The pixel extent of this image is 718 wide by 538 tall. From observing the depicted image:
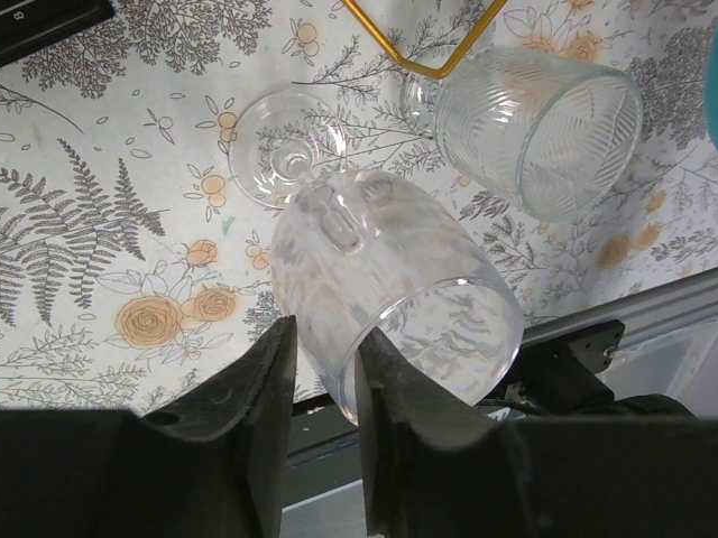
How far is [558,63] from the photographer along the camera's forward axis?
0.210 m

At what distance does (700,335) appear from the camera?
630 mm

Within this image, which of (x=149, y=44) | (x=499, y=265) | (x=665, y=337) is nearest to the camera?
(x=149, y=44)

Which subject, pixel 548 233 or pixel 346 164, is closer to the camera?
pixel 346 164

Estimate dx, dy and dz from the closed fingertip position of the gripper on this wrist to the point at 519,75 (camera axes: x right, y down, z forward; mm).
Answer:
(78, -104, 63)

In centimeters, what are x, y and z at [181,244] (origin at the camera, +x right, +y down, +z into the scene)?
(-10.5, -1.4, 27.9)

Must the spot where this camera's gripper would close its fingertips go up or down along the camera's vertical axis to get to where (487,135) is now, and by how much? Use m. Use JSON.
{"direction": "up", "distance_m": 0.080}

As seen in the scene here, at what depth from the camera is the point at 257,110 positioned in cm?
25.8

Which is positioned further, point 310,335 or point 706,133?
point 706,133

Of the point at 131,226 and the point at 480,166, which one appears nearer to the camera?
the point at 480,166

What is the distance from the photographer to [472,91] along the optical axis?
0.745ft

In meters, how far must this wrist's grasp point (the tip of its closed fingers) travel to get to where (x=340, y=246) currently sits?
0.033

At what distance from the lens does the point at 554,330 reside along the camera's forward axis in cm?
48.0

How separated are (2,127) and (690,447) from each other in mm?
271

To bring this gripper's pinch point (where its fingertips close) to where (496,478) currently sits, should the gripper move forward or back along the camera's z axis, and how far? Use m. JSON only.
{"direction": "back", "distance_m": 0.116}

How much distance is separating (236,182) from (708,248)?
509 mm

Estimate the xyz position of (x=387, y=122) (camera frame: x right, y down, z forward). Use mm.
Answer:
(17, -89, 294)

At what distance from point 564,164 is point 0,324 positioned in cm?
30.4

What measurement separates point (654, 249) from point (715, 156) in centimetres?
9.6

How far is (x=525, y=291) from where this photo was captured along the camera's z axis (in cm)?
43.6

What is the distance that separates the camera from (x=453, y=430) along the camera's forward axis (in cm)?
6.8

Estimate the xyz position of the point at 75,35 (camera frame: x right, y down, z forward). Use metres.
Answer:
(-0.126, -0.104, 0.208)

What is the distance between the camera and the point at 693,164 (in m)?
0.440

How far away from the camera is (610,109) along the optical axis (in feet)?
0.683

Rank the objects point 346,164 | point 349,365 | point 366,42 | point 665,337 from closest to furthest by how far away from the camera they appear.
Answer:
1. point 349,365
2. point 366,42
3. point 346,164
4. point 665,337

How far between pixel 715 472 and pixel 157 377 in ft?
1.097

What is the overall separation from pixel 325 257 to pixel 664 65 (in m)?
0.341
